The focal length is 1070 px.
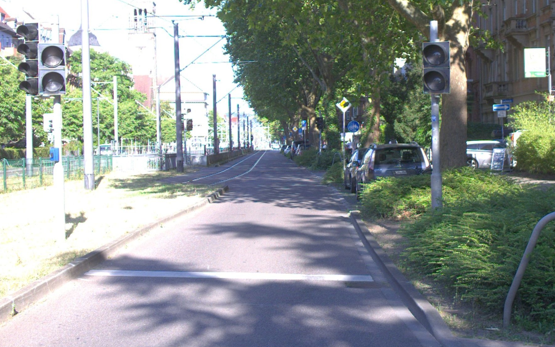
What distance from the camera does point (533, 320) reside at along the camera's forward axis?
878 cm

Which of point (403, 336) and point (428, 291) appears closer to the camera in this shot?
point (403, 336)

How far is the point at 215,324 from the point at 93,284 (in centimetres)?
269

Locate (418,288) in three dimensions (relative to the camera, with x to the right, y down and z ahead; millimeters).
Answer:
(1407, 1136, 10663)

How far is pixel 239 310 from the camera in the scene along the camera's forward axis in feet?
31.9

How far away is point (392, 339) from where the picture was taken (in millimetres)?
8417

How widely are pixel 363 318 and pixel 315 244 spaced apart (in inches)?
245

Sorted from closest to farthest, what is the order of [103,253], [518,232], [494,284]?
[494,284], [518,232], [103,253]

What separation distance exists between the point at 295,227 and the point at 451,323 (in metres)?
9.21

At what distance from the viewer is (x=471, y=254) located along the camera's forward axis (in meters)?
10.2

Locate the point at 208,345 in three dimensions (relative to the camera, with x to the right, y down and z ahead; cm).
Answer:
(-52, 129, 805)

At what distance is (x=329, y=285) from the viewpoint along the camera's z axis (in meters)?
11.6

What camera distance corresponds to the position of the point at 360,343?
8.22m

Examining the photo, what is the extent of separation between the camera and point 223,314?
9.53 metres

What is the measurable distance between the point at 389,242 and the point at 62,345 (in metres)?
8.00

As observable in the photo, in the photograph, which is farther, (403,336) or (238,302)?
(238,302)

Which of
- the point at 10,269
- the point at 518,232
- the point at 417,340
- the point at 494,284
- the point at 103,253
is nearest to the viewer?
the point at 417,340

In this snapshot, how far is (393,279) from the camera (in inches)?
477

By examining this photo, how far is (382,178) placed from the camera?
874 inches

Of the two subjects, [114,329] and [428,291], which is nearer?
[114,329]

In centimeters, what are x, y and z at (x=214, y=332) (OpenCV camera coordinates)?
(-51, 129, 873)

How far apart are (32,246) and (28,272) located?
133 inches

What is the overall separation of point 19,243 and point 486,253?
767 centimetres
